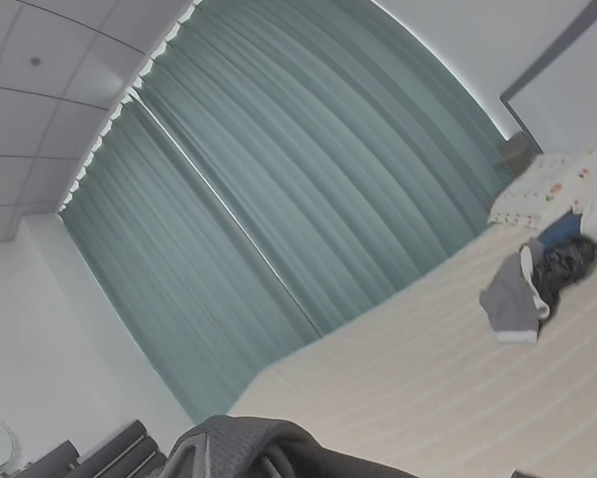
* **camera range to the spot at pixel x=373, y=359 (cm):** 101.1
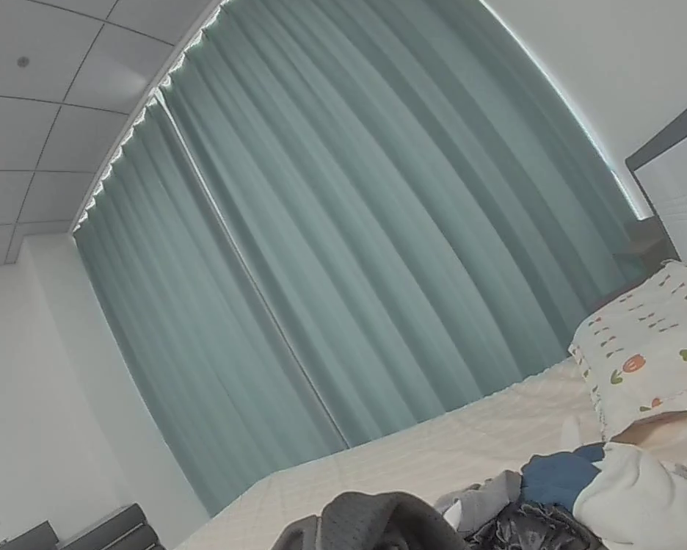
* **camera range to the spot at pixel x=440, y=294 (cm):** 166.8
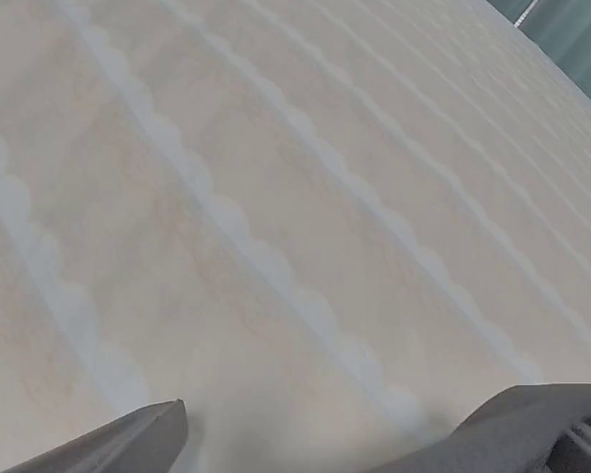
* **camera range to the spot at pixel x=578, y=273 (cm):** 25.7
